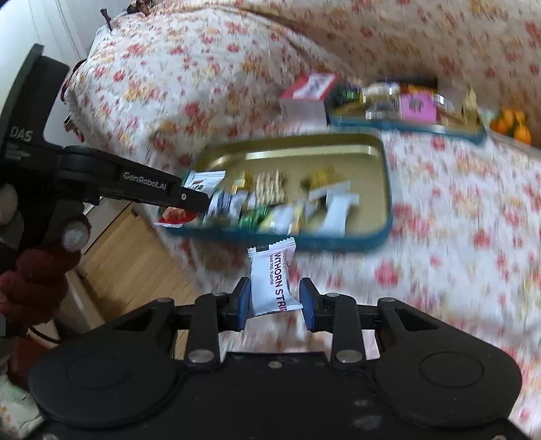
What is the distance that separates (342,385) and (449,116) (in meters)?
0.476

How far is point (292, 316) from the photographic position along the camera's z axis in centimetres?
23.4

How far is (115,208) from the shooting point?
1.634 meters

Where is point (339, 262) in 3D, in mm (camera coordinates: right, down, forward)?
(65, 41, 254)

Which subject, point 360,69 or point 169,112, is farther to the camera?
point 360,69

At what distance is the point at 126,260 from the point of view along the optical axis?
125.5cm

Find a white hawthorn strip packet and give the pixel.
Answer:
(272, 281)

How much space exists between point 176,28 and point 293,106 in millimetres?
324

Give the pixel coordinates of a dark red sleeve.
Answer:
(34, 284)

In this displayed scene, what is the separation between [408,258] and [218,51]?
48.9 centimetres

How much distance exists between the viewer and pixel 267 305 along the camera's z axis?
0.430 feet

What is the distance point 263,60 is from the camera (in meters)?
0.455

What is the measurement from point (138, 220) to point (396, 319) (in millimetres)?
1744

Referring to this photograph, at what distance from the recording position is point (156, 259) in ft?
3.934

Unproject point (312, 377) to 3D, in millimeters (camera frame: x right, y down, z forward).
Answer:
(8, 36, 50)

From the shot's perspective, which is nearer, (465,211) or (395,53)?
(465,211)

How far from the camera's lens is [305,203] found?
31.1cm

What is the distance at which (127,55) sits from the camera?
1.163 feet
